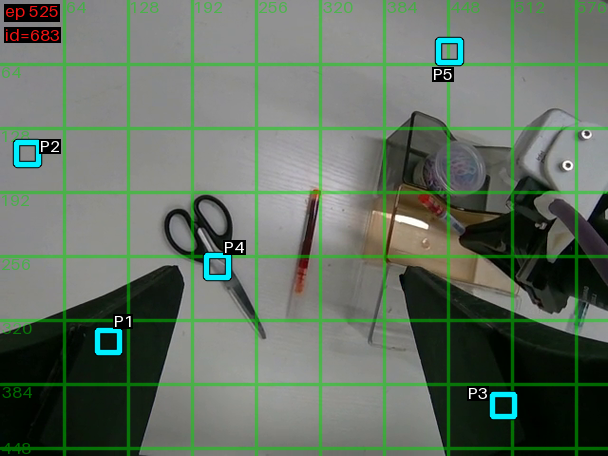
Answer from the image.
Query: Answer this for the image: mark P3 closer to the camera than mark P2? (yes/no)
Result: yes
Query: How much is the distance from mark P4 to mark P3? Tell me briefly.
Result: Straight line: 322 millimetres.
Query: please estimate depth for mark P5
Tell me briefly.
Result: I'd estimate 467 millimetres.
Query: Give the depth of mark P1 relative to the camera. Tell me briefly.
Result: Mark P1 sits about 95 millimetres away.
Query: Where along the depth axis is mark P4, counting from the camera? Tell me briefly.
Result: 371 millimetres from the camera.
